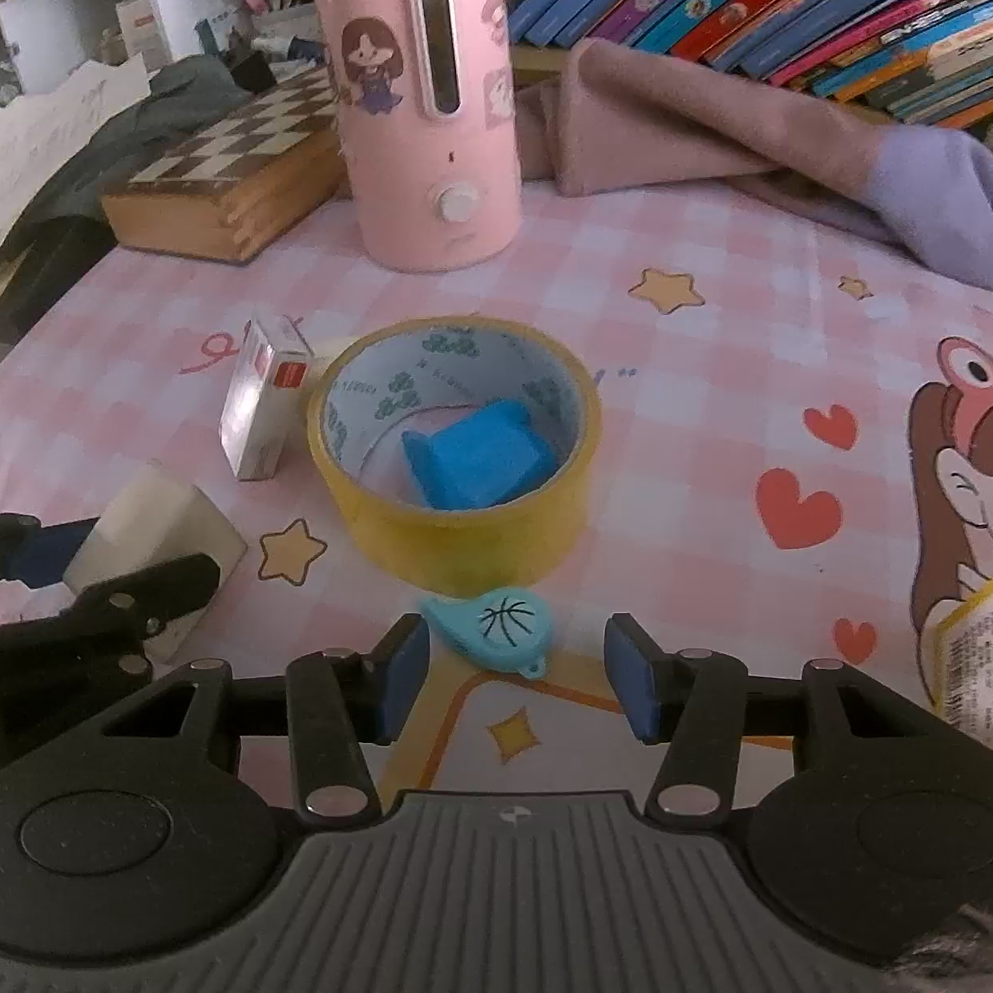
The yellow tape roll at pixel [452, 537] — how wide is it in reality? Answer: 8.6 cm
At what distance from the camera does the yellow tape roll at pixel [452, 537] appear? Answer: 16.0 cm
